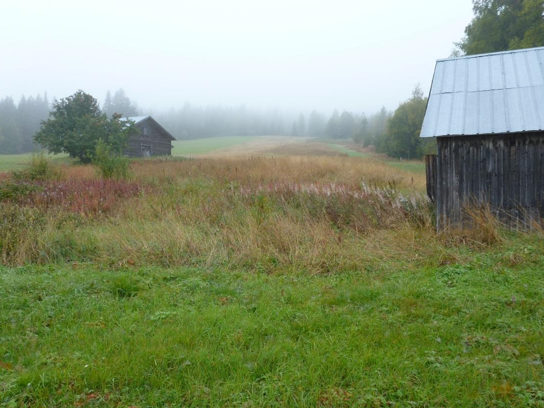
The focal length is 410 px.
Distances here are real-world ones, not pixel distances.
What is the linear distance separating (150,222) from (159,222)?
27 centimetres

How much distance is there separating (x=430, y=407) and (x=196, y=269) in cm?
396

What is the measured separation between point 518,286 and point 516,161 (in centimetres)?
440

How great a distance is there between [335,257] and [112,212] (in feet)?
20.6

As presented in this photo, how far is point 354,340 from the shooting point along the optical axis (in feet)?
12.7

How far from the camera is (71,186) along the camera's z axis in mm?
13149

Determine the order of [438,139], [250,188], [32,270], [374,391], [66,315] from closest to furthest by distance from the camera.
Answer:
[374,391], [66,315], [32,270], [438,139], [250,188]

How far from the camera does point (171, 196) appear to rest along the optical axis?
12274mm

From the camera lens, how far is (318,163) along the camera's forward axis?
24.1 metres

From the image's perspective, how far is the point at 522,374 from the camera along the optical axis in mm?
3264

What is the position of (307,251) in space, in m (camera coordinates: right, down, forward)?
(0.58, 0.79, 6.69)

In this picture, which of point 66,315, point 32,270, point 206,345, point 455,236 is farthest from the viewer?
point 455,236

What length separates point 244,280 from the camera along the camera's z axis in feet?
18.9

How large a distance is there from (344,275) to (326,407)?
118 inches

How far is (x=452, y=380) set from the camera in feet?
10.5

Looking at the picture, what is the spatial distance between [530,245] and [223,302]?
4966 millimetres

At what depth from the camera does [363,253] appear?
6570 mm

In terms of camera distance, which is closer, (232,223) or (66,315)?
(66,315)

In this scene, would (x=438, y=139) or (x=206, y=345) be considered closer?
(x=206, y=345)

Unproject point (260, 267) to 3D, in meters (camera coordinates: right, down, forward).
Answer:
(-0.19, 0.98, 6.35)

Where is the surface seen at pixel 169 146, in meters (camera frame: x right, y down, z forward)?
(-11.79, -6.55, 46.50)

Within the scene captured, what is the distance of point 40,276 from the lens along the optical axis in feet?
18.8

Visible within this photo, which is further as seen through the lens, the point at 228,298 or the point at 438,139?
the point at 438,139
